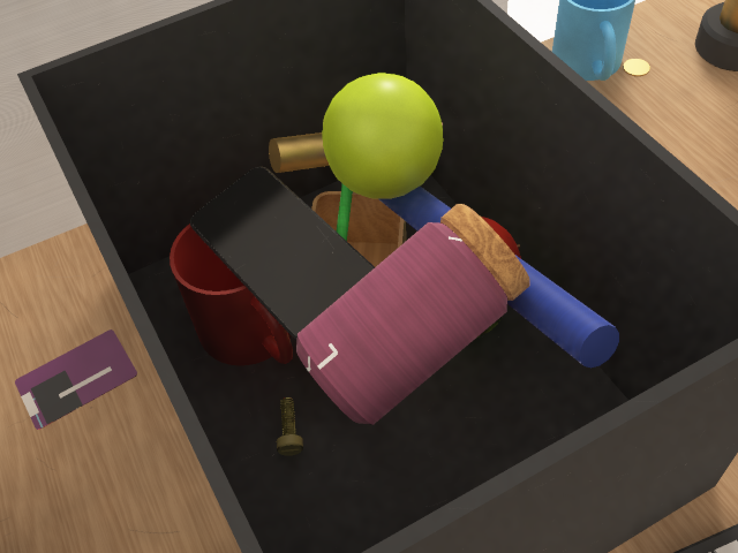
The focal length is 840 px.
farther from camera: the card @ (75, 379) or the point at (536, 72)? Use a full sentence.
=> Ranking the card @ (75, 379) and the point at (536, 72) by depth, the farther comes out as the card @ (75, 379).
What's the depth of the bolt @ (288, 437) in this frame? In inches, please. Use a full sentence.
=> The depth of the bolt @ (288, 437) is 23.4 in.
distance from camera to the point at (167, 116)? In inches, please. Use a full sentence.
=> The point at (167, 116) appears at a camera distance of 24.5 in.
